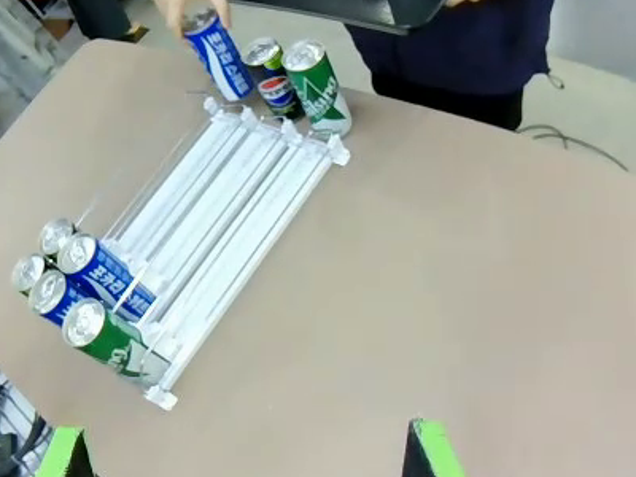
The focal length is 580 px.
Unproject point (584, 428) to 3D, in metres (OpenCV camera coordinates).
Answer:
(0.251, 0.173, 0.481)

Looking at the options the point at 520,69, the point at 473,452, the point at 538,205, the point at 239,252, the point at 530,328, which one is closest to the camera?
the point at 473,452

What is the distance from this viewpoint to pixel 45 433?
31.38 inches

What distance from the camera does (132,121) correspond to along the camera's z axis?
2.970 feet

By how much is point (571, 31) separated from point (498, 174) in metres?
1.63

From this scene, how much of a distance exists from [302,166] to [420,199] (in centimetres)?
16.0

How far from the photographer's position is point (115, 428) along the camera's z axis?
2.047 feet

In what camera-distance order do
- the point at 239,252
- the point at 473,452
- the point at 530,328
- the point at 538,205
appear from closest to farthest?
the point at 473,452 < the point at 530,328 < the point at 538,205 < the point at 239,252

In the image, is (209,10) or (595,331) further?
(209,10)

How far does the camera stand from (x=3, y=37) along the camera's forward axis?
202.0 cm

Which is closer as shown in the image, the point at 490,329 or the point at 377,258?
the point at 490,329

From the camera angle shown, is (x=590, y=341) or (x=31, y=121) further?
(x=31, y=121)

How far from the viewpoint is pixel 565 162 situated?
0.63 metres

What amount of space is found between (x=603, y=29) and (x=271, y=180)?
68.89 inches

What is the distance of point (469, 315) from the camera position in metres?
0.57

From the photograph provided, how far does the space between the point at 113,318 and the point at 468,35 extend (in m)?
0.64

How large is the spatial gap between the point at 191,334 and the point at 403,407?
0.847ft

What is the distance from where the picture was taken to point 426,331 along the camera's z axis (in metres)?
0.58

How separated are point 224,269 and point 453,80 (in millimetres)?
524

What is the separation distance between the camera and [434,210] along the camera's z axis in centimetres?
64.7

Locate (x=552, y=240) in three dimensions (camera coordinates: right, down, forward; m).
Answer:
(0.250, 0.001, 0.584)

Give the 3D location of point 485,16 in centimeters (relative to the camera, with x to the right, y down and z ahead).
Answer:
(24.9, -32.2, 78.3)

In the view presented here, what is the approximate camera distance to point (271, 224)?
2.288ft
